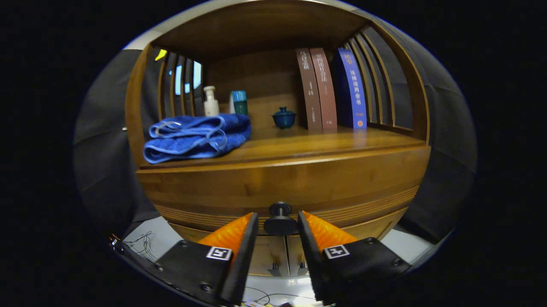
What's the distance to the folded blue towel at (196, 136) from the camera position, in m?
I'd estimate 0.172 m.
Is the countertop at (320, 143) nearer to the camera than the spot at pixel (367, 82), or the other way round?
The countertop at (320, 143).
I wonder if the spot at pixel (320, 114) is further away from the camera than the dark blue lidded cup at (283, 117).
No
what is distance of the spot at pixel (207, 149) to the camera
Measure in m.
Looks like 0.174 m.
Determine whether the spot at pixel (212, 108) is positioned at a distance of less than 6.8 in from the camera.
No
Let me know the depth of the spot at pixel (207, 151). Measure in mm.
174 mm, roughly.
